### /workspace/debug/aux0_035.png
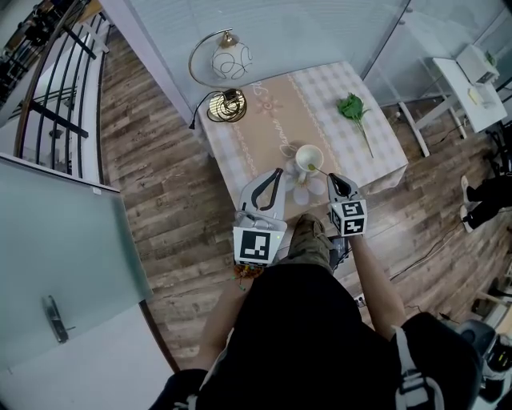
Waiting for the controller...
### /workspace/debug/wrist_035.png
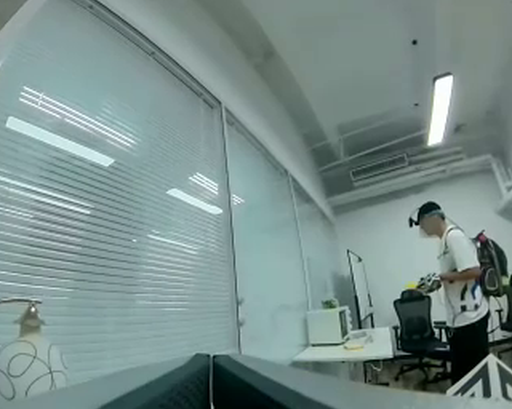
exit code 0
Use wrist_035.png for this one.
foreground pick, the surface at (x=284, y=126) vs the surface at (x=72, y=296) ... the surface at (x=72, y=296)
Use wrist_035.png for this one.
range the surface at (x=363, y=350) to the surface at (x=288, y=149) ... 1.9 m
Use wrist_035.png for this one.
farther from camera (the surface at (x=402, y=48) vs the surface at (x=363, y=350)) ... the surface at (x=402, y=48)
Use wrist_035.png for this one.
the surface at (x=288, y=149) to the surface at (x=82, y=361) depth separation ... 2.1 m
